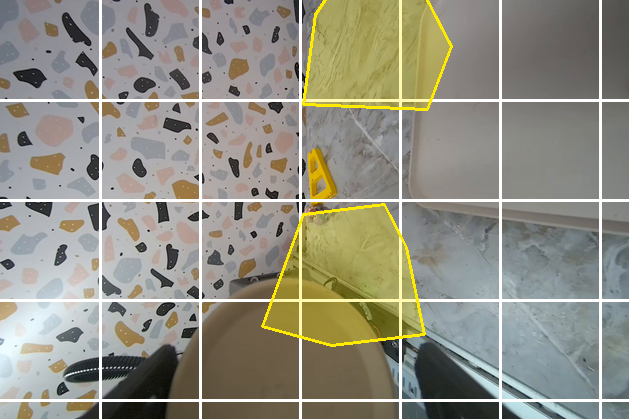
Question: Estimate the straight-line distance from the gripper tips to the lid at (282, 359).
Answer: 0.7 centimetres

